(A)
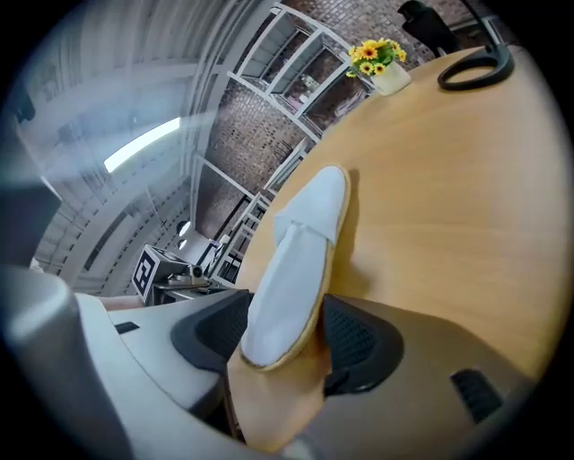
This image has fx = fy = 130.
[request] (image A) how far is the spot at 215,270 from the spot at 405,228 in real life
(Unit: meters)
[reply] 1.69 metres.
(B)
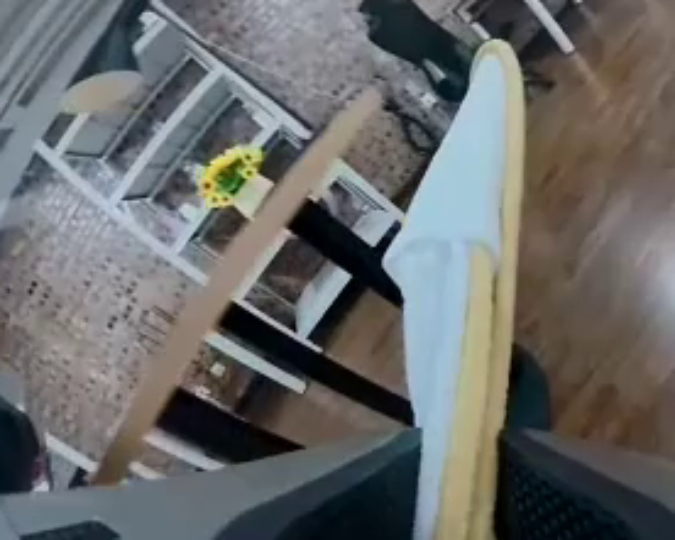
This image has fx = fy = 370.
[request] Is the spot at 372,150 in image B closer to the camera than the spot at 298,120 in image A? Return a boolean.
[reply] False
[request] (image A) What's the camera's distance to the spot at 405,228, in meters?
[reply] 0.09 metres.
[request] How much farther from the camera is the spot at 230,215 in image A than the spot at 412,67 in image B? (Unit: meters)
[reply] 0.62 metres.
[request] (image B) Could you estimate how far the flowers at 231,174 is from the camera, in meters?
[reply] 0.92 metres.
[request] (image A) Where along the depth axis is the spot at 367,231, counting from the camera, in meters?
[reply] 0.13 metres.
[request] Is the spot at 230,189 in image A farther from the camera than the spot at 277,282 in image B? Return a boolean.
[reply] True
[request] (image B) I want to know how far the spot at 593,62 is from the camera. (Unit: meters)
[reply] 1.64 metres.
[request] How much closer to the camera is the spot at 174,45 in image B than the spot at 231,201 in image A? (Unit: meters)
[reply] 2.06 metres.
